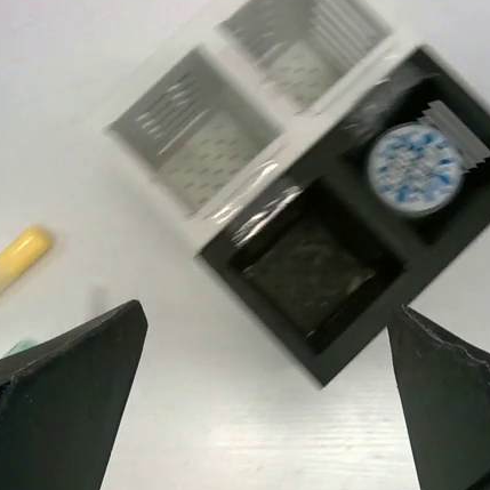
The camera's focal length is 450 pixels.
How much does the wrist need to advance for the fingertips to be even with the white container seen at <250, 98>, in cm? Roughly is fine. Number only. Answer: 16
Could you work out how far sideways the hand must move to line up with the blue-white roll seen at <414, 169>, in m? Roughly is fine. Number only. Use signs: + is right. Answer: +0.09
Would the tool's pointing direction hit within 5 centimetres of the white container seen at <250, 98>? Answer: yes
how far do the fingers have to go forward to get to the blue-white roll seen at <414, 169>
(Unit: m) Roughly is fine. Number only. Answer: 0.14
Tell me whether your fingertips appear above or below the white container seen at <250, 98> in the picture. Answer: below
